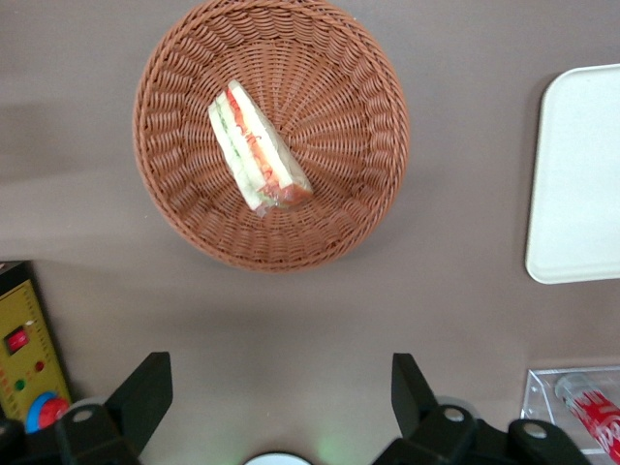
The gripper should steer clear of the sandwich. Does that mean moving down or up in the image? Answer in JSON.
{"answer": "down"}
In which horizontal direction in the image should the gripper be moved to increase its clearance from the sandwich? Answer in JSON.
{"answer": "right"}
Moving 300 mm along the pointing direction, do the gripper's fingertips overshoot the sandwich? Answer in JSON.
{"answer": true}
Could you check whether the gripper is right or left of the basket at x=315, y=72 in this image? Answer in JSON.
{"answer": "left"}
To get the sandwich onto the basket at x=315, y=72, is the required image direction down or up? Answer in JSON.
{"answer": "up"}
